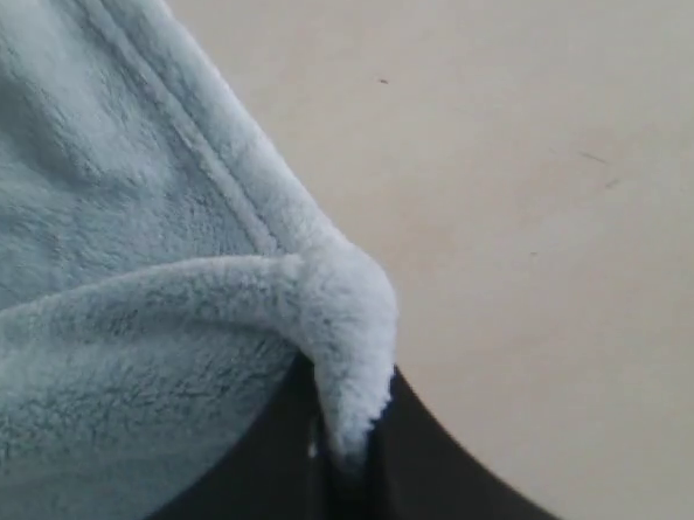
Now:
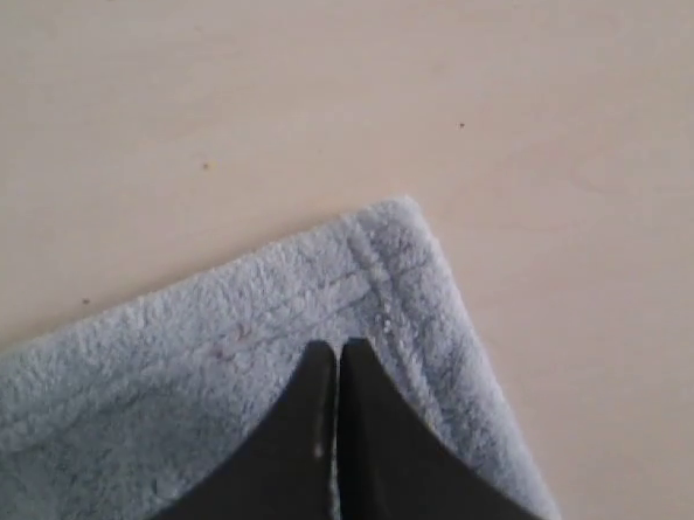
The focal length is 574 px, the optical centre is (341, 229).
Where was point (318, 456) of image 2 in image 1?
on the gripper
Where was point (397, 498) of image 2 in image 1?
on the gripper
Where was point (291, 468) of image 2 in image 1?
on the gripper
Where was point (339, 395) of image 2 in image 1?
on the gripper
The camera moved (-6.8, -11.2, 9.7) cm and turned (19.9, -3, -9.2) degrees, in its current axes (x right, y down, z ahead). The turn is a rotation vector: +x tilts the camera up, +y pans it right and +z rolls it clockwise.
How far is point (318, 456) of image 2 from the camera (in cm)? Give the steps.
In image 1: it moves with the camera, so can't triangulate
Estimated depth ~ 7.5 cm
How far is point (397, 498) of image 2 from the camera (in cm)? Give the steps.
In image 1: it moves with the camera, so can't triangulate
Estimated depth ~ 6.5 cm
